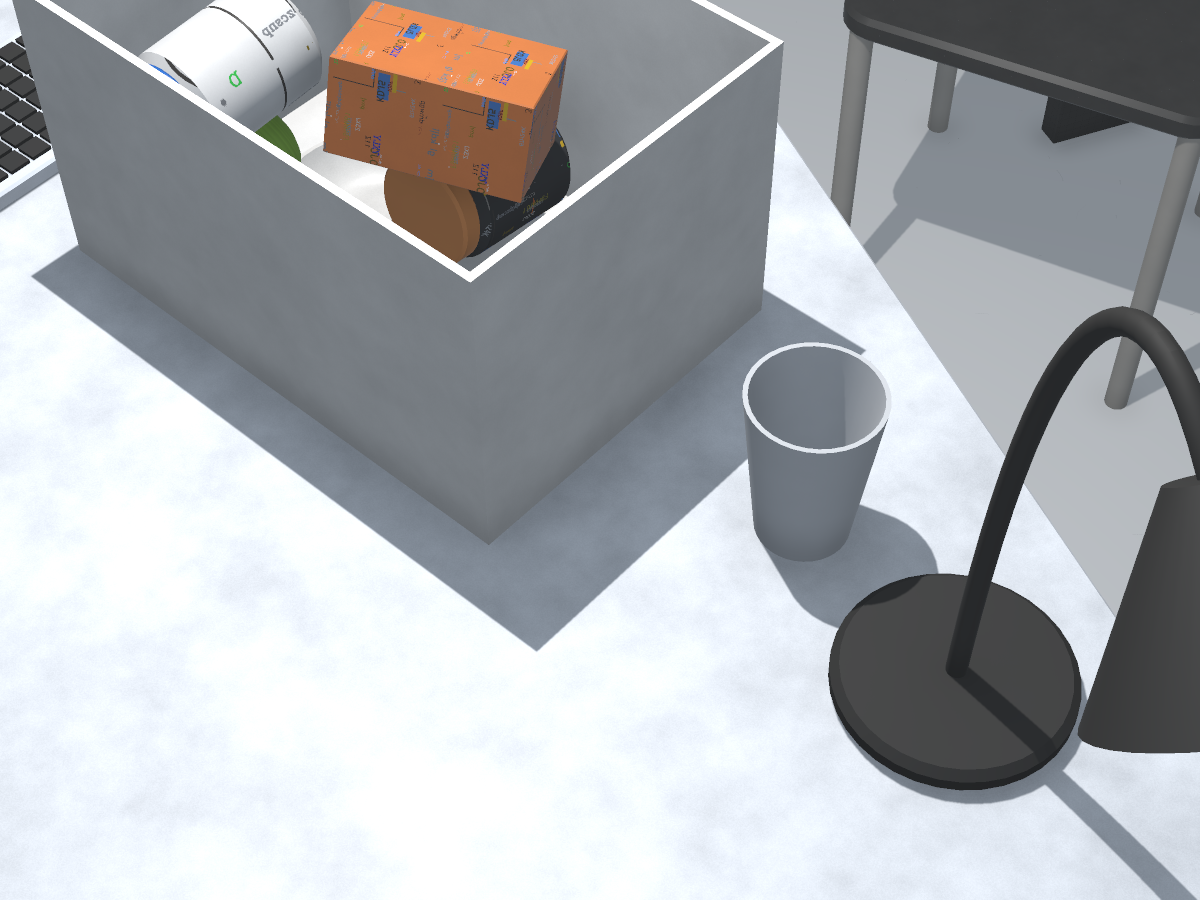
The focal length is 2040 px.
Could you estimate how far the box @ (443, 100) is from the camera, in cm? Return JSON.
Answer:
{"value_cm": 120.5}
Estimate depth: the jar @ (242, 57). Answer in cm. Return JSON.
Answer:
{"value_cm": 123.9}
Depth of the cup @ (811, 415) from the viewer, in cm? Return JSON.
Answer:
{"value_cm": 119.7}
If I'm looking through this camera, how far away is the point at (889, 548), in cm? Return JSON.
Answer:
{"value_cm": 121.0}
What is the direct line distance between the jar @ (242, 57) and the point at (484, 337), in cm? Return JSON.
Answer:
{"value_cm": 28.3}
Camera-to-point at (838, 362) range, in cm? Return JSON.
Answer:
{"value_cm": 116.5}
